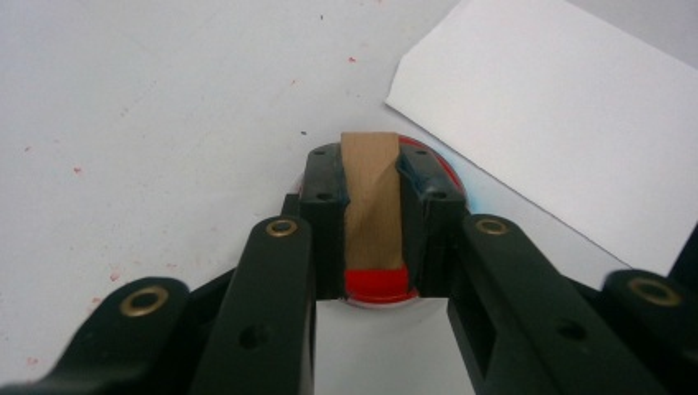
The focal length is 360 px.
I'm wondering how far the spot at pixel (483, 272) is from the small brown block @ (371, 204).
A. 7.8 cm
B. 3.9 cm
B. 3.9 cm
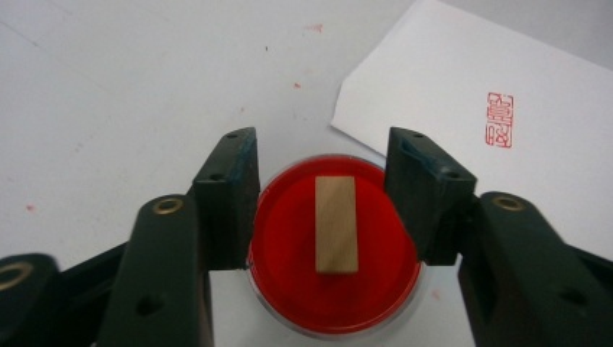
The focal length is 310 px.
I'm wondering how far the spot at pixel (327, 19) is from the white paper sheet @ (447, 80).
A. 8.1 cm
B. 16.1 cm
A. 8.1 cm
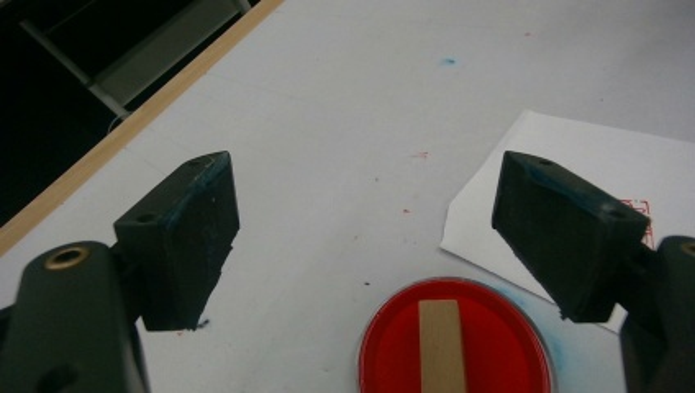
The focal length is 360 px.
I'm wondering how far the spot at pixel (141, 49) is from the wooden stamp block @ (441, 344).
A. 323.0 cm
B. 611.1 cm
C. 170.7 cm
C. 170.7 cm
